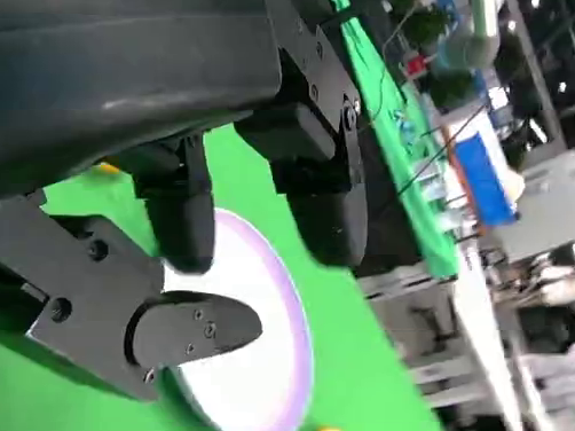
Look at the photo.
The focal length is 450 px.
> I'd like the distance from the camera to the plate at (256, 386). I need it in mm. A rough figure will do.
373 mm
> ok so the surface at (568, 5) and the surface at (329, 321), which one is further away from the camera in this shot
the surface at (568, 5)
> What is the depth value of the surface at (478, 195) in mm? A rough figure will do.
1114 mm
